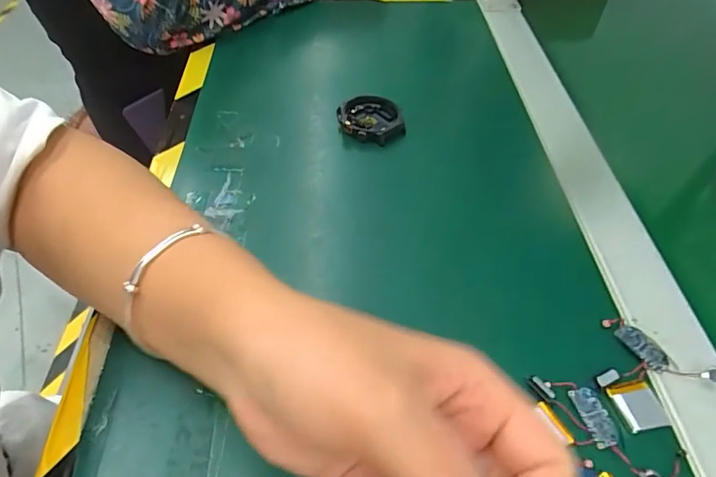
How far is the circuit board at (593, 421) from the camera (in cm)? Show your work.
Endpoints: (579, 387), (611, 446)
Physical span ≈ 3.3 cm
Apparent span = √((611 - 579)² + (446 - 387)²) = 67 px
Focal length ≈ 460 px
Distance = focal length × physical span / apparent span = 460 × 3.3 / 67 = 22.7 cm
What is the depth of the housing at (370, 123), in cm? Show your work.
Endpoints: (336, 113), (406, 129)
Physical span ≈ 5.8 cm
Apparent span = √((406 - 336)² + (129 - 113)²) = 72 px
Distance = focal length × physical span / apparent span = 460 × 5.8 / 72 = 37.1 cm
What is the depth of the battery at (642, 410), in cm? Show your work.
Endpoints: (605, 389), (669, 425)
Physical span ≈ 3.6 cm
Apparent span = √((669 - 605)² + (425 - 389)²) = 73 px
Distance = focal length × physical span / apparent span = 460 × 3.6 / 73 = 22.7 cm
